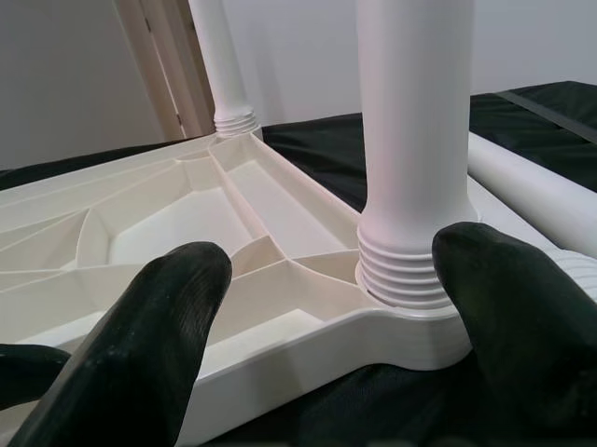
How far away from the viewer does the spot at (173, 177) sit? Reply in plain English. Maybe 0.364 m.
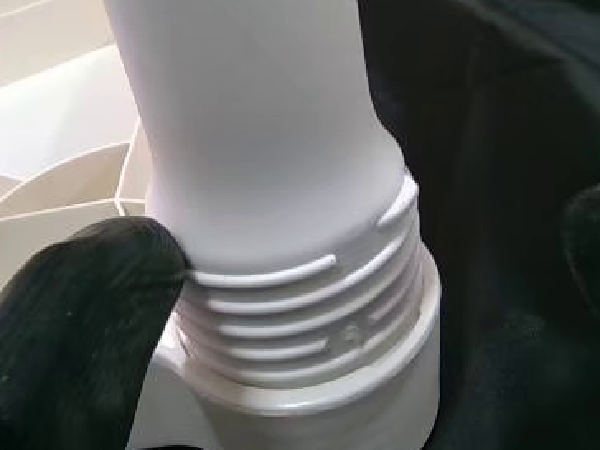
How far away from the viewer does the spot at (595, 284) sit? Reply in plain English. Maybe 0.094 m.
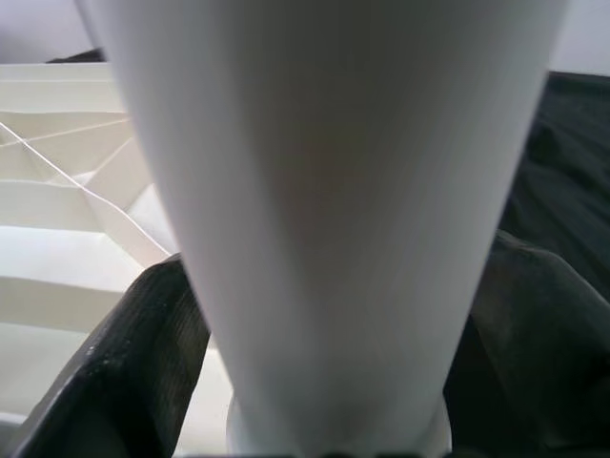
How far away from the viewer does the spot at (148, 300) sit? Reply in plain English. Maybe 0.063 m.
